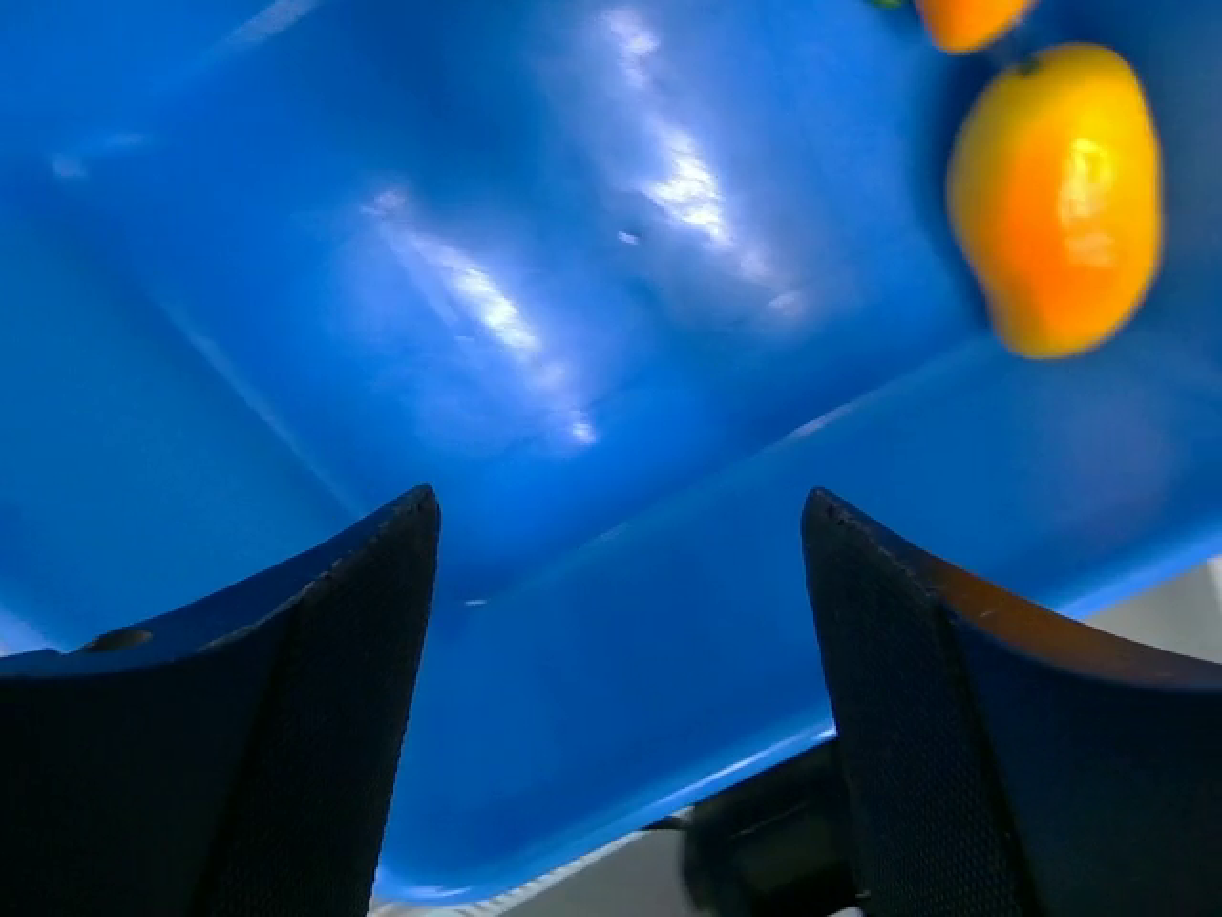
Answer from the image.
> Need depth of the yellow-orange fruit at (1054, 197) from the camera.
0.238 meters.
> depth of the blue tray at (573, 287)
0.290 meters.
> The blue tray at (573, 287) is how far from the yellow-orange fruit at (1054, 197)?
0.170 meters.
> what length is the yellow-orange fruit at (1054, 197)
0.108 meters.
